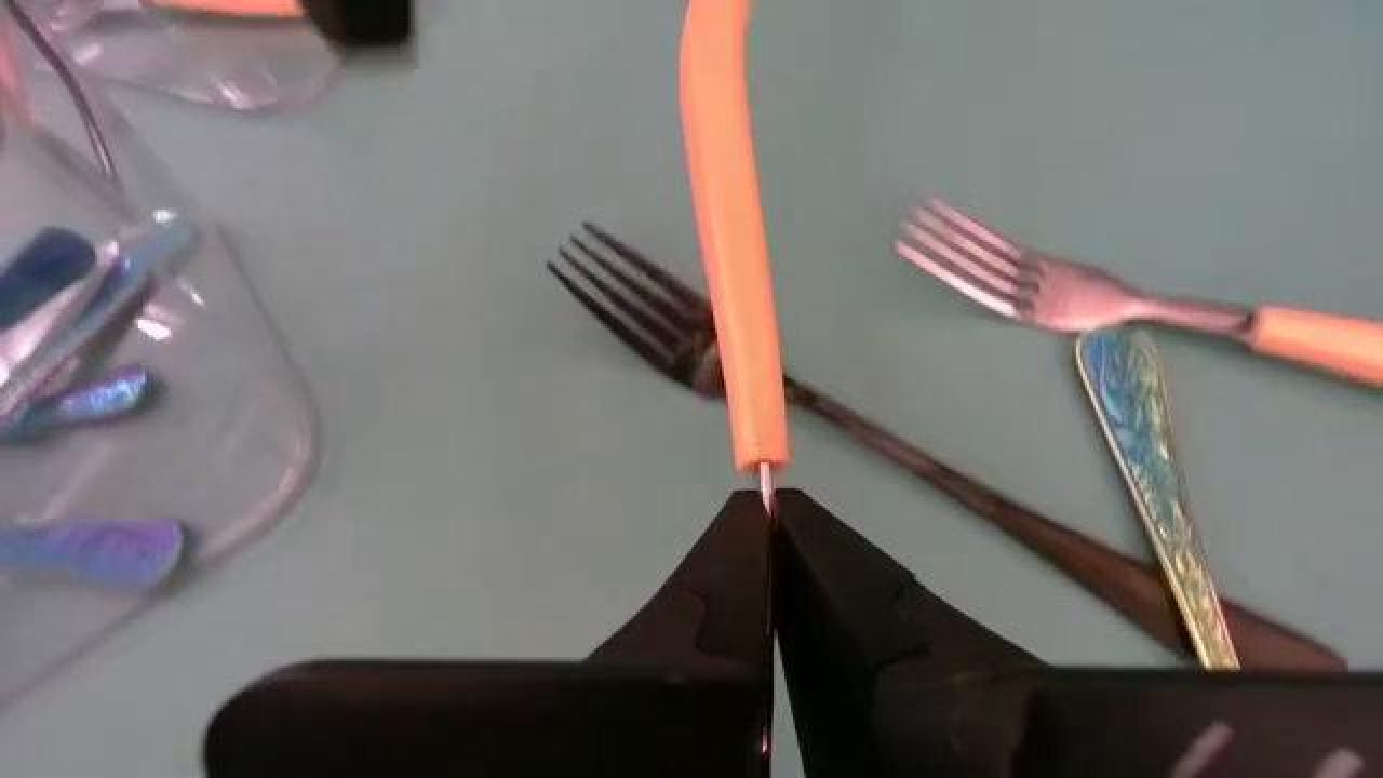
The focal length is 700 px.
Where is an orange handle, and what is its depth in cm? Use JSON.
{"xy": [1327, 342], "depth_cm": 16.8}
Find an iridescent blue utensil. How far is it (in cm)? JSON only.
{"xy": [109, 554], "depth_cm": 18.8}
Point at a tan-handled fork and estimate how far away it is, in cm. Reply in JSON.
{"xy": [1044, 290], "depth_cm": 19.2}
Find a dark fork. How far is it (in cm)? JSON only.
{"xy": [655, 312], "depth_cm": 20.2}
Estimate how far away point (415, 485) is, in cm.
19.2
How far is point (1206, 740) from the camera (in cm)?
3.6
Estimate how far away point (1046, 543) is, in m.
0.160
